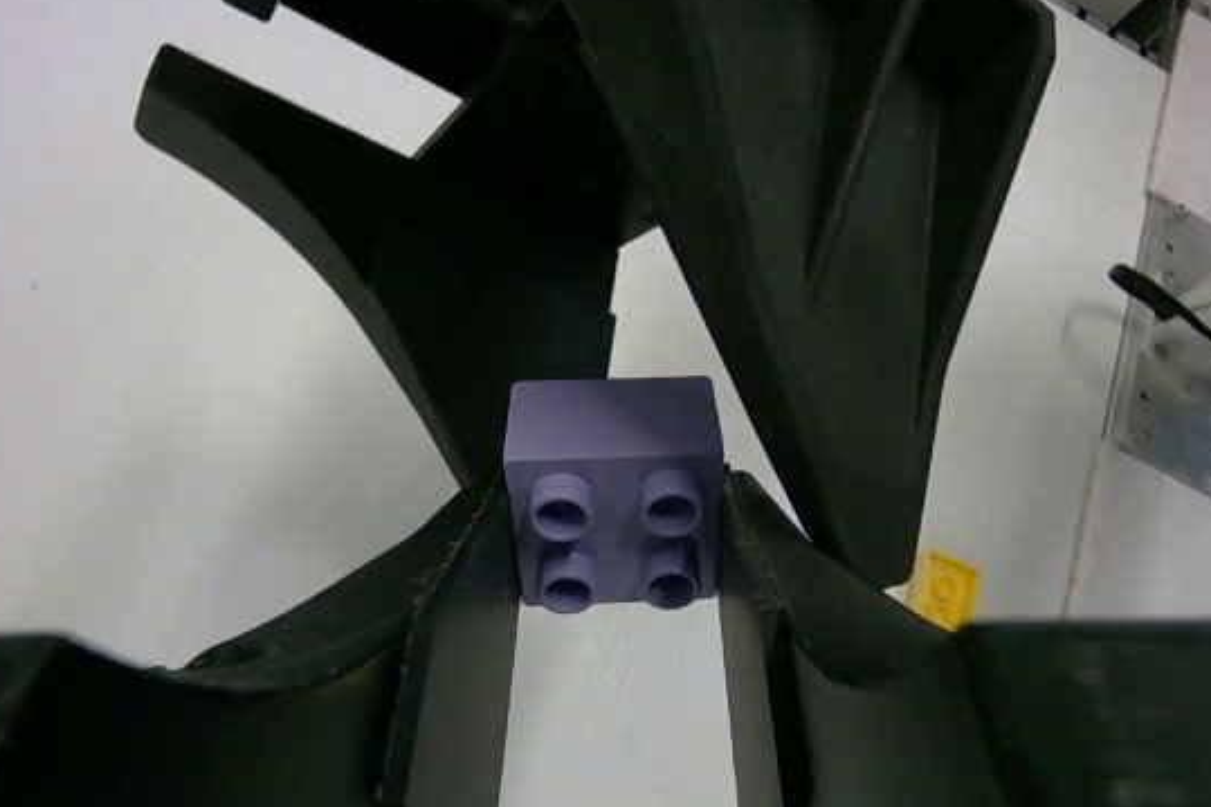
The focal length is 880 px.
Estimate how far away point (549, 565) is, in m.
0.131
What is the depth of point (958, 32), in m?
0.121
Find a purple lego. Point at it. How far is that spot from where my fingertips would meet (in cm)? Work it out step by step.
Where the fingertips would meet: at (620, 490), depth ≈ 14.9 cm
Purple lego: at (612, 493), depth ≈ 12.6 cm
Forward = object depth - fingertip depth = 12.6 - 14.9 = -2.3 cm
Right of the fingertips ≈ 0.0 cm
Down from the fingertips ≈ -0.2 cm
Distance = sqrt(forward^2 + right^2 + down^2) = sqrt((-2.3)^2 + 0.0^2 + (-0.2)^2) = 2.3 cm
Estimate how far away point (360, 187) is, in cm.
16.6
